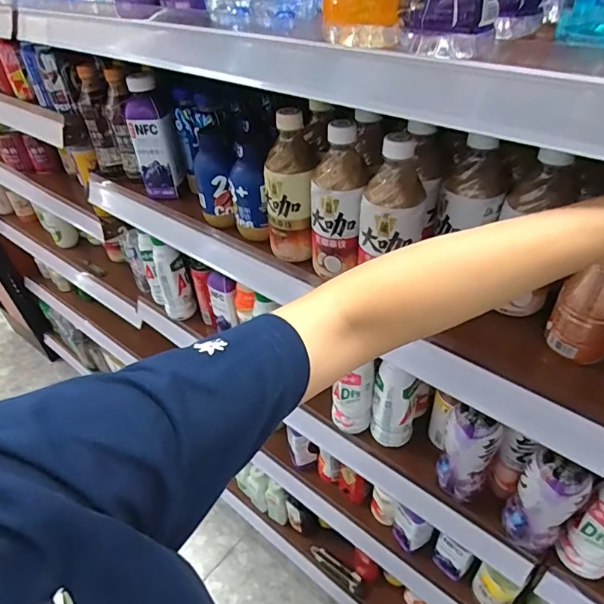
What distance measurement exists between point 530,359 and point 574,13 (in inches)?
13.27

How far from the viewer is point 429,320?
1.003 feet

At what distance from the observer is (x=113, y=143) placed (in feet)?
2.71

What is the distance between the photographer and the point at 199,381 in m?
0.23

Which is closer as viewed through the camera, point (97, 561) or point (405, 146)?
point (97, 561)

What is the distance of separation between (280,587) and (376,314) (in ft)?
4.54

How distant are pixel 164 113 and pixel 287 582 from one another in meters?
1.34

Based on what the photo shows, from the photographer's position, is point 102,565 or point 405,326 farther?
point 405,326

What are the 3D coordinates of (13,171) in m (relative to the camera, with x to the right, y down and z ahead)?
(-0.803, -0.363, 1.262)

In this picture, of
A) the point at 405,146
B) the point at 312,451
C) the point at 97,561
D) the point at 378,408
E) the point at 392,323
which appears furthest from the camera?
the point at 312,451

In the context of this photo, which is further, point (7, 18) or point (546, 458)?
point (7, 18)

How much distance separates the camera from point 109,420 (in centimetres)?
20.3

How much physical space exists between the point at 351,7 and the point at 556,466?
0.50 meters

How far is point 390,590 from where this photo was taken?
45.41 inches

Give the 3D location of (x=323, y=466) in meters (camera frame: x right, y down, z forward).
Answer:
(0.048, 0.372, 1.025)

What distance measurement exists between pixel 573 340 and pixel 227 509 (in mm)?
1382

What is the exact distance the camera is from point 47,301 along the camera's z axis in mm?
2029

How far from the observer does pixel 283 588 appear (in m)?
1.37

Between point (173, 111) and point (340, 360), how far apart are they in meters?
0.57

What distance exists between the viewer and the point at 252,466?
126.5 cm

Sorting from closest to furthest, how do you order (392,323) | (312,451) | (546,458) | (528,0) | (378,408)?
(392,323)
(528,0)
(546,458)
(378,408)
(312,451)

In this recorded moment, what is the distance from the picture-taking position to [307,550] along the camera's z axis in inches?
50.04

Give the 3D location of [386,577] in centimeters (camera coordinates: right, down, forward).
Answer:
(21.7, 70.5, 116.1)
